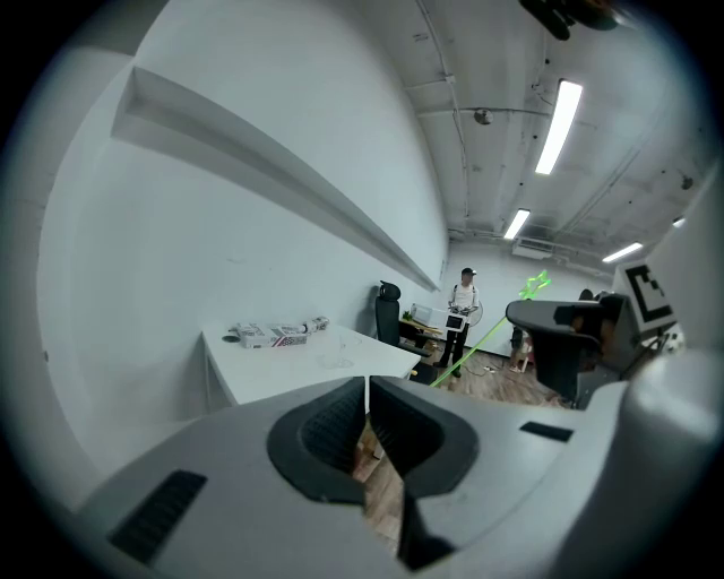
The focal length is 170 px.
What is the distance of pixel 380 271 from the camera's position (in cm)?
167.2

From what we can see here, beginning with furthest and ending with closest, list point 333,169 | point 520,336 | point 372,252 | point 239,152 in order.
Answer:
point 520,336
point 372,252
point 333,169
point 239,152

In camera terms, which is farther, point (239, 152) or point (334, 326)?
point (334, 326)

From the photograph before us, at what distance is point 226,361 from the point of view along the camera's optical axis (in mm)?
398

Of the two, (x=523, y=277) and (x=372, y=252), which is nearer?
(x=372, y=252)

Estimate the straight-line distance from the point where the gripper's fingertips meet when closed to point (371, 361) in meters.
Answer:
0.636

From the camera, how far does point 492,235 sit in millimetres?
3770

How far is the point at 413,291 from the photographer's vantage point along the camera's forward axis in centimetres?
279.6

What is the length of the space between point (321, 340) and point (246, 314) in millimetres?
367

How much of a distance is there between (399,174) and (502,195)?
9.161 feet

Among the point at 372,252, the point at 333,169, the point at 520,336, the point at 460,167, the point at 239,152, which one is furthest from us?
the point at 520,336

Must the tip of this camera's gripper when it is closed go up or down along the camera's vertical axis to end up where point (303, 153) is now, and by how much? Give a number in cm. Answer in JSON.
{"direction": "up", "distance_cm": 60.2}

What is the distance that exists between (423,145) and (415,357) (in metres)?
2.438

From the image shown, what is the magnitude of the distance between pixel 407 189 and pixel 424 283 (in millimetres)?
2296

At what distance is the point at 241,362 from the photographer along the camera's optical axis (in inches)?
16.62

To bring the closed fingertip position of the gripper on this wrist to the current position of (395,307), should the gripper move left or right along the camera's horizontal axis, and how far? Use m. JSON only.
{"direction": "right", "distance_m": 0.311}

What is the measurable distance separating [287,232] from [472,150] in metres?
2.912

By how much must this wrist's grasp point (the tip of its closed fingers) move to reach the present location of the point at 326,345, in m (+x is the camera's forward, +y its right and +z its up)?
(0.642, -0.180, -0.204)

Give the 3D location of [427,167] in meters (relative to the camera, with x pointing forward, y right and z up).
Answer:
(1.956, 0.859, 1.658)

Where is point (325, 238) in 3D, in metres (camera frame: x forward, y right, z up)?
(0.978, -0.229, 0.307)

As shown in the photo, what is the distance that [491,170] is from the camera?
6.813 ft

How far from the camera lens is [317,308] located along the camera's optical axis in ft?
3.363

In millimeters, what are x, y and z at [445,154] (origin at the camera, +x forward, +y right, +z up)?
(1936, 1168, 1948)

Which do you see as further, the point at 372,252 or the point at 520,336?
the point at 520,336

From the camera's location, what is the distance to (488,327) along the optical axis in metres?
4.122

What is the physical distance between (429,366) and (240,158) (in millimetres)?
1969

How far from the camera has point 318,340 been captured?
30.60 inches
